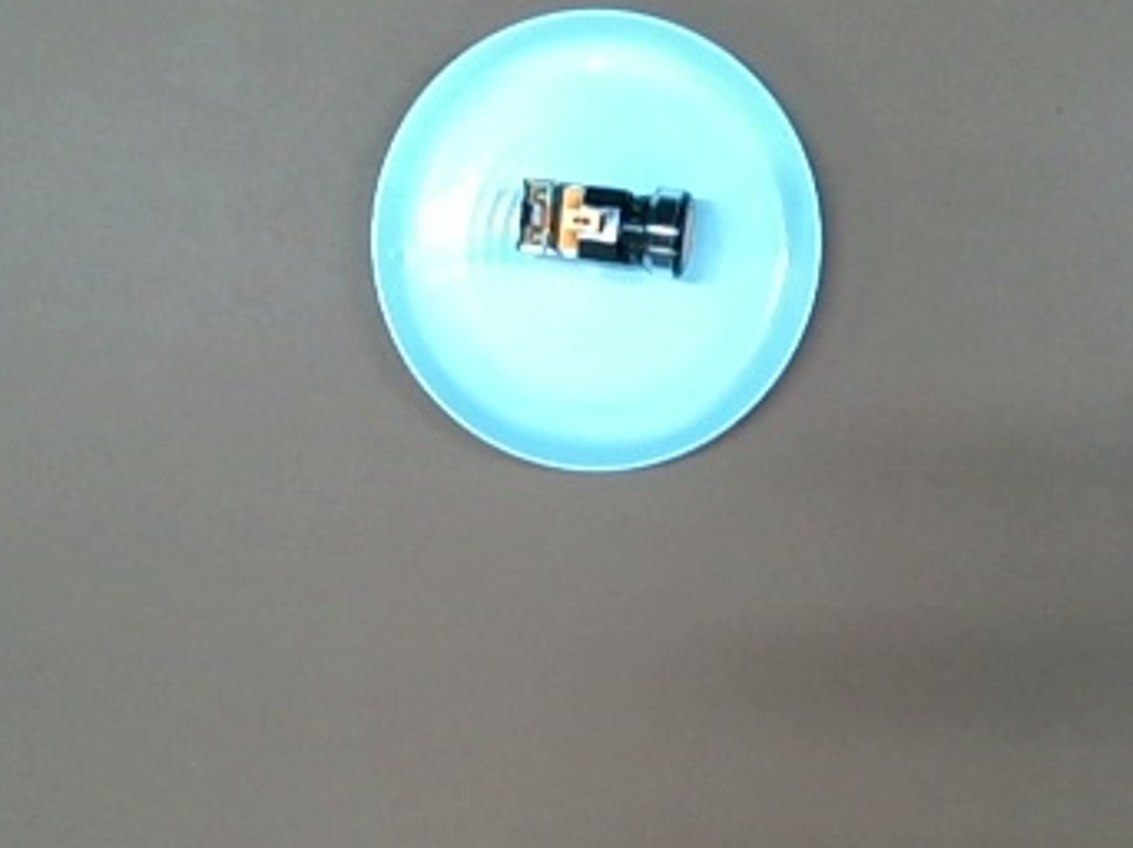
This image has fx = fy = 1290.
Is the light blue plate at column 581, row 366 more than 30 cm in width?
no
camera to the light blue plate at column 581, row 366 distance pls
553 mm from the camera.
